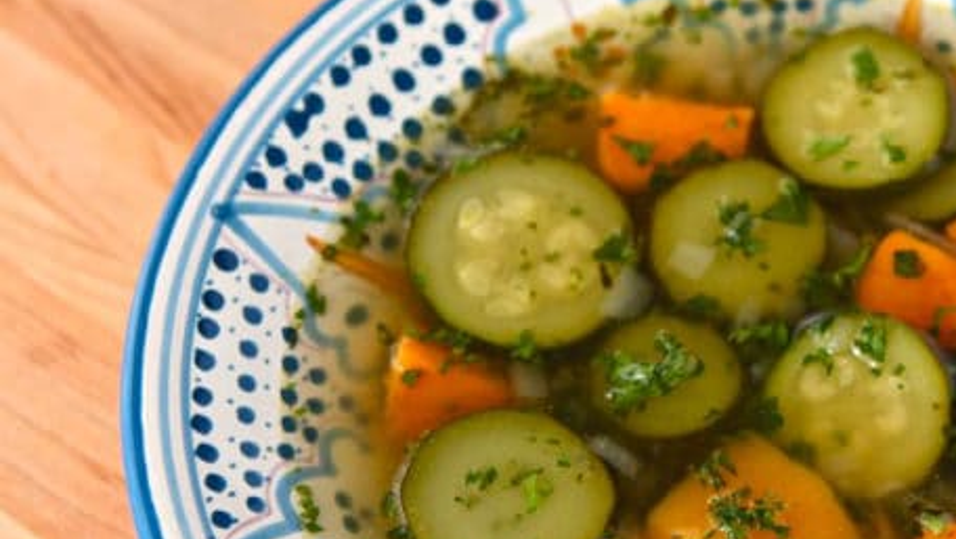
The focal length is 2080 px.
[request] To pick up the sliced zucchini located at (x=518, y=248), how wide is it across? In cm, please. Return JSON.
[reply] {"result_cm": 4.2}
